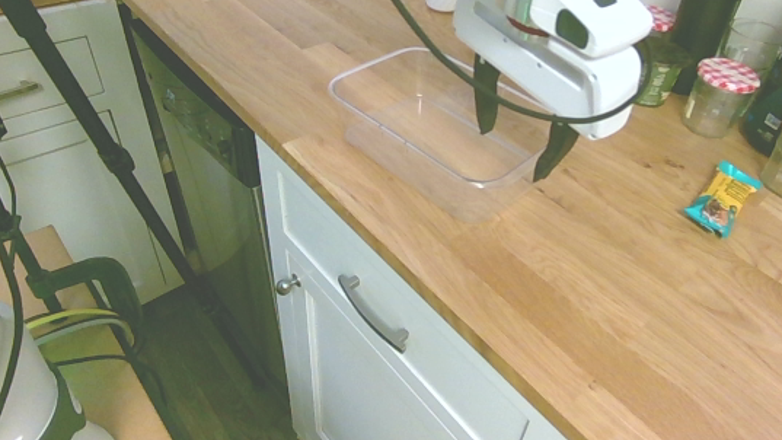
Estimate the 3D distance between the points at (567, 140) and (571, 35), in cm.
12.6
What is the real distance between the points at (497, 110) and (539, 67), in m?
0.122
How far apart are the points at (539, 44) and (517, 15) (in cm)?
4.1
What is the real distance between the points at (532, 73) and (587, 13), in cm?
9.0
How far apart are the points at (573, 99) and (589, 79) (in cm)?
3.0
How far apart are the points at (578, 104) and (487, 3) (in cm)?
12.9
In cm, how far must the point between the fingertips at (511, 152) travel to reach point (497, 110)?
4.8
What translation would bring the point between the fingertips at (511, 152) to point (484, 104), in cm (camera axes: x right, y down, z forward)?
-2.9, -4.9, -0.8
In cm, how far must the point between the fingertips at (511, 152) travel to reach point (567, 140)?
8.3
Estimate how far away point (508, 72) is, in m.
0.521
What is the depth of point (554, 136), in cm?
51.1
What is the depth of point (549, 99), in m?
0.488
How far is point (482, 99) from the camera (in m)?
0.583
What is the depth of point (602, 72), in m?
0.423
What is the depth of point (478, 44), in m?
0.544
